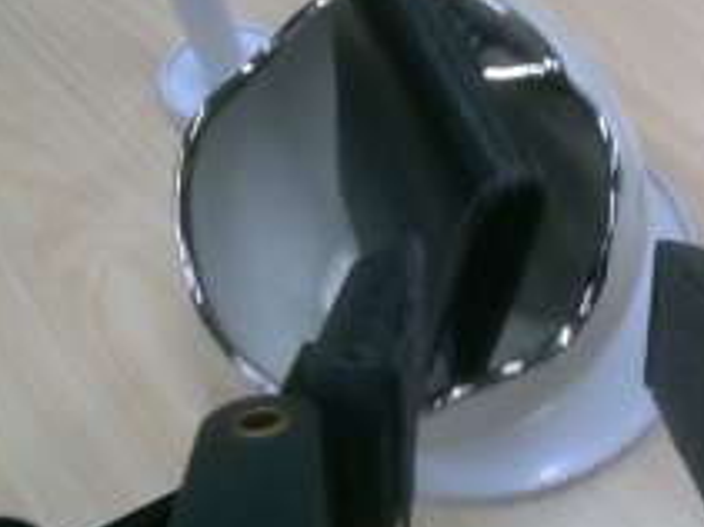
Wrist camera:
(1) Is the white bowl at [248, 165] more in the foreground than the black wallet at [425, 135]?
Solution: nope
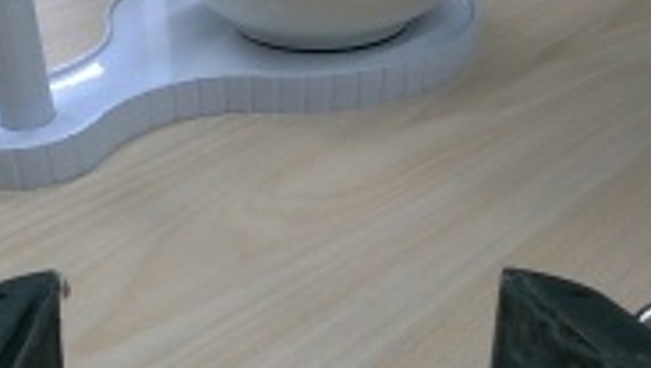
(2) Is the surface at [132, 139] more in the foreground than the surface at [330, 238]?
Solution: nope
